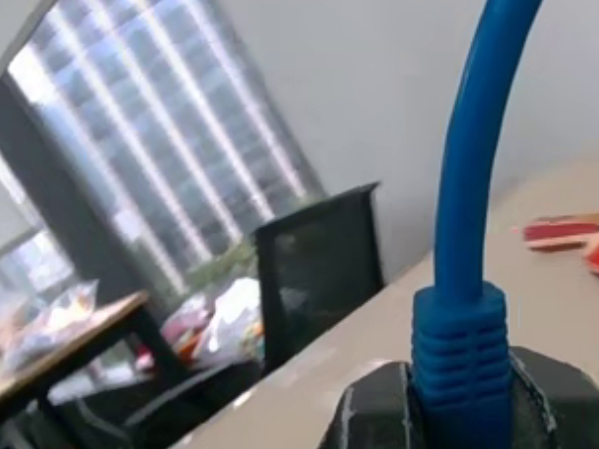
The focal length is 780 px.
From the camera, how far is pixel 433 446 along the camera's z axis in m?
0.085

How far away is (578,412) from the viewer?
73mm

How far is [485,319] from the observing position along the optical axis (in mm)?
80

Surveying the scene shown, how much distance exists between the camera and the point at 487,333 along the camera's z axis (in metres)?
0.081

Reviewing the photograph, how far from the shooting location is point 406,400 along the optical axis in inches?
3.19

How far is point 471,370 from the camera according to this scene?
0.082 metres

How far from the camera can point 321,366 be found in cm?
70.0

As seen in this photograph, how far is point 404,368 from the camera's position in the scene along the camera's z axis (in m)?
0.089
